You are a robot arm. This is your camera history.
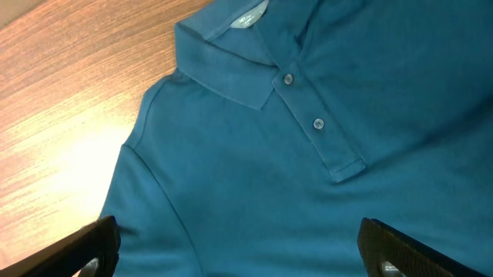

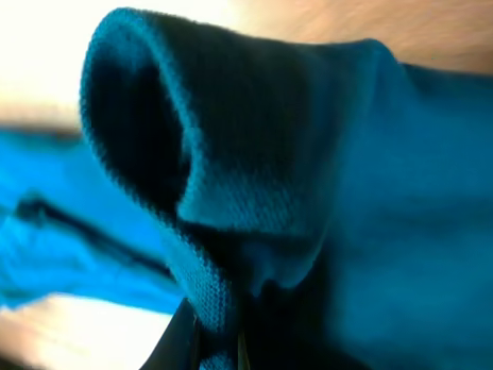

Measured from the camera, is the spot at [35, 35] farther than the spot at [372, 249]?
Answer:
yes
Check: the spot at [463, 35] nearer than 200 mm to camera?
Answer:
yes
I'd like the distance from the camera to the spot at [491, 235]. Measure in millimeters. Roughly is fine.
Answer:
177
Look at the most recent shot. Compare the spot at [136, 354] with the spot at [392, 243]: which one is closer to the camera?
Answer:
spot at [392, 243]
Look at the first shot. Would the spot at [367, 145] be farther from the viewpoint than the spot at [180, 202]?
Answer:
no
